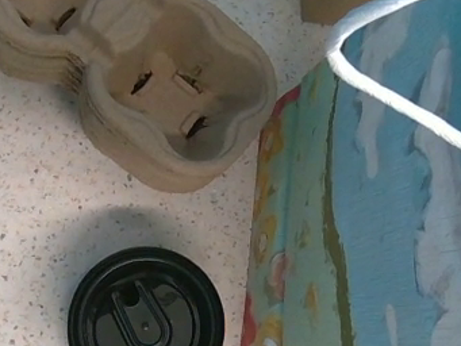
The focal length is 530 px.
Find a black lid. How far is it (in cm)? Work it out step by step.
Pixel: (146, 311)
Edge pixels: (68, 327), (223, 327)
Apparent size = 223 - 68 = 155 px
Real size ≈ 9.0 cm
Depth = focal length · real size / apparent size = 530 · 9.0 / 155 = 30.8 cm
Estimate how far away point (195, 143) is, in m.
0.336
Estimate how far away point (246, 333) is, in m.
0.365
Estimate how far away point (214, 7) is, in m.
0.325
